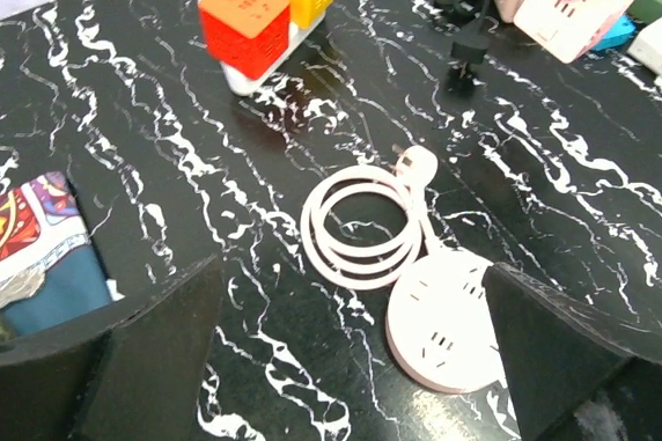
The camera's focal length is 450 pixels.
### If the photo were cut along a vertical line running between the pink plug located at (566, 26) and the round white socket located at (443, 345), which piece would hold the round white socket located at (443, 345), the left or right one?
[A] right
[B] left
B

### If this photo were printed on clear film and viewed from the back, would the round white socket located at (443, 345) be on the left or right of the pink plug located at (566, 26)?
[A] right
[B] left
A

